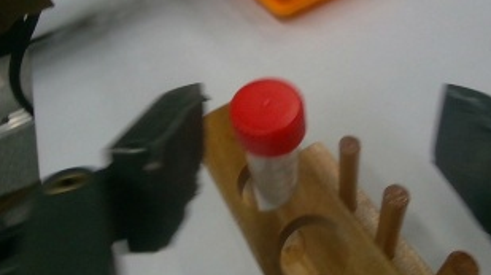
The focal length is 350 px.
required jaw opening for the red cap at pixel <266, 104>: 0.019 metres
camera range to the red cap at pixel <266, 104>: 0.093 metres
